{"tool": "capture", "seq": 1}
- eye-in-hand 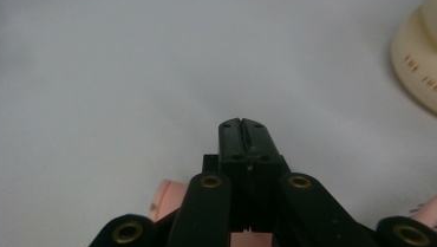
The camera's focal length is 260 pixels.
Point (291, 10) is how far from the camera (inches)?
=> 8.4 inches
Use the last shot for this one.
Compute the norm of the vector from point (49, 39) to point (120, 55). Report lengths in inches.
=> 2.6 inches
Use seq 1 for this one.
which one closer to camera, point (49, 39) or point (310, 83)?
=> point (310, 83)
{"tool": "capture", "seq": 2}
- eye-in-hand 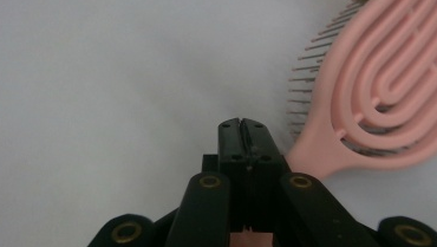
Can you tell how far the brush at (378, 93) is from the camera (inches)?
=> 4.4 inches
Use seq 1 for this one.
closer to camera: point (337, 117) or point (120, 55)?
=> point (337, 117)
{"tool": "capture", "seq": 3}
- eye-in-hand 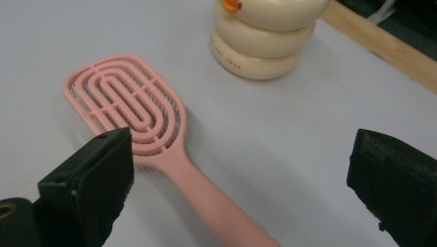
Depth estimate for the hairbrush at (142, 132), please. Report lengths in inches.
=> 7.9 inches
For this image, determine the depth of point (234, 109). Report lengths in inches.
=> 10.1 inches
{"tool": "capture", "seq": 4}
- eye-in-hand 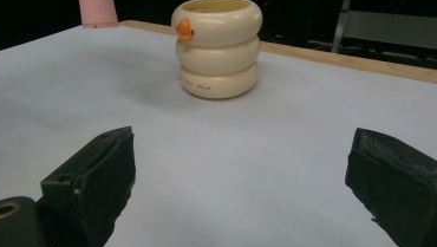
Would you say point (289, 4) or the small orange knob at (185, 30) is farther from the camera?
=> point (289, 4)
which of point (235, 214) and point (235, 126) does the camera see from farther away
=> point (235, 126)
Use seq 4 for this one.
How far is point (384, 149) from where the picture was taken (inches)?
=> 3.0 inches
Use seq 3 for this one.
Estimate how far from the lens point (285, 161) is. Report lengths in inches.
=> 9.3 inches
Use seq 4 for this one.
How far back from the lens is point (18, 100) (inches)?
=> 13.1 inches
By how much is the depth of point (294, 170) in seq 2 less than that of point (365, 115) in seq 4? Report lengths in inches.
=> 7.4 inches
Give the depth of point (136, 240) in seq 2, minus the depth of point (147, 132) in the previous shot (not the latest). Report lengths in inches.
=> -5.7 inches
